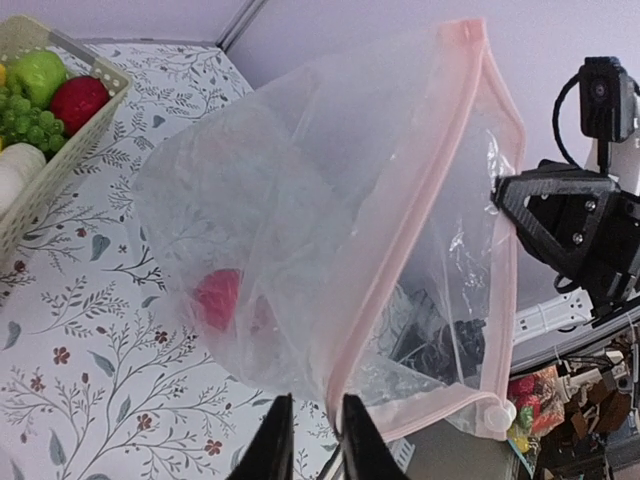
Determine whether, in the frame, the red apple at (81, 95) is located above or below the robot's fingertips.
above

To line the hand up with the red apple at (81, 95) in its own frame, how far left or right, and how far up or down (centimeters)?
left 25.7, up 10.1

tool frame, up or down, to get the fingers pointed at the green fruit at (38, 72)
up

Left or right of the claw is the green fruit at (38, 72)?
left

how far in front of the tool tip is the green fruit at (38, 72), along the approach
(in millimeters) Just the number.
248

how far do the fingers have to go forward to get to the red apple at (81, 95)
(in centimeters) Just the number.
26.2

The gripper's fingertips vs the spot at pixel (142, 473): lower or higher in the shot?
higher

